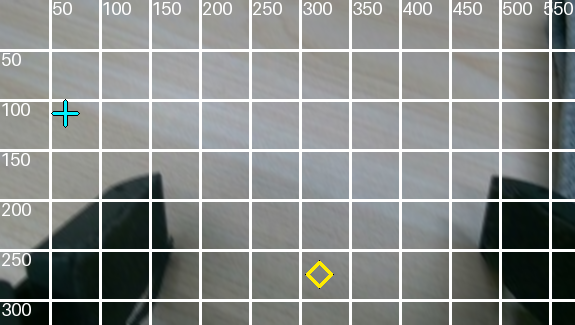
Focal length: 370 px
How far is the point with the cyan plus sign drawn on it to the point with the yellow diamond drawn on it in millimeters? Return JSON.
{"result_mm": 98}

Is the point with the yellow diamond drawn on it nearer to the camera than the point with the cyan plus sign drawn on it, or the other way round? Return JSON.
{"result": "point with the yellow diamond drawn on it"}

